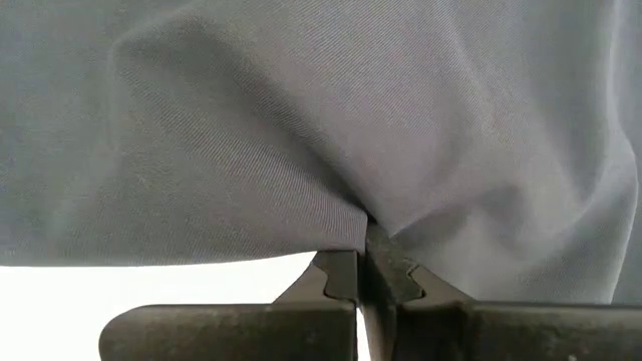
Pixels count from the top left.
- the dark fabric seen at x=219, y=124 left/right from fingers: Left 1.6 in.
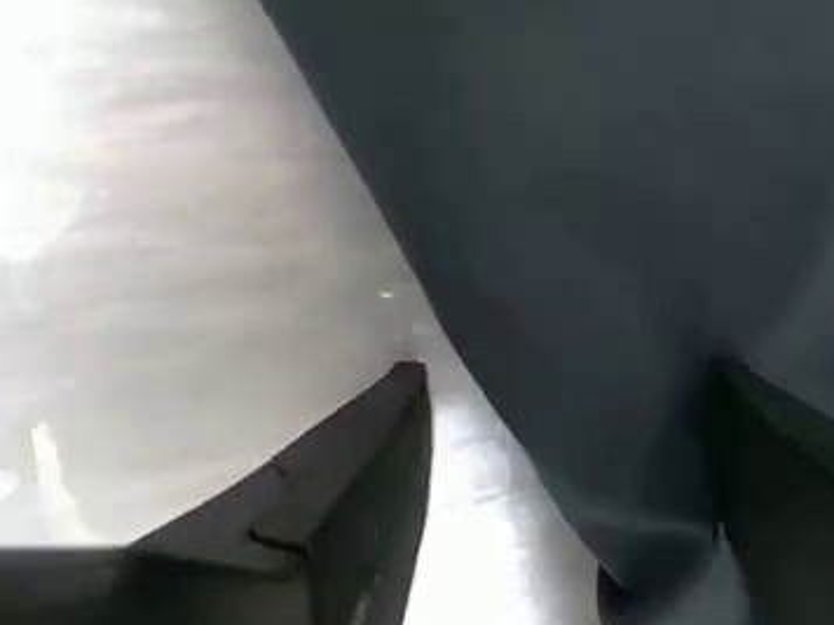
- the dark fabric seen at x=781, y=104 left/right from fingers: Right 1.3 in.
